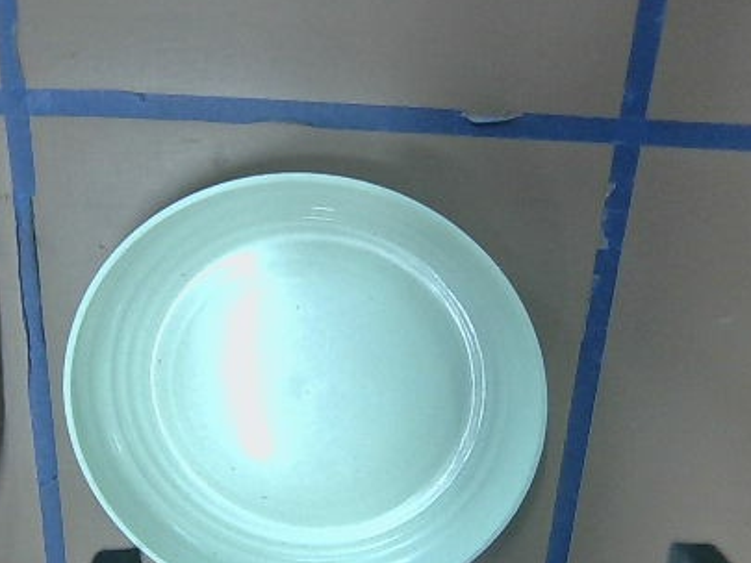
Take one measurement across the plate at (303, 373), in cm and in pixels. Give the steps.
Real span ≈ 19.6 cm
Edge pixels: (63, 394), (546, 394)
Apparent span = 546 - 63 = 483 px
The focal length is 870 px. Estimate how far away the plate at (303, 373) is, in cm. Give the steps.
Depth = focal length × real span / apparent span = 870 × 19.6 / 483 = 35.3 cm
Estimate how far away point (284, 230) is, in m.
0.339
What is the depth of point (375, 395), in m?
0.368
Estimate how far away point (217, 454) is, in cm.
38.3
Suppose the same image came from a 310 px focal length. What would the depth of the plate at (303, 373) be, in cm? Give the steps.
Depth = focal length × real span / apparent span = 310 × 19.6 / 483 = 12.6 cm
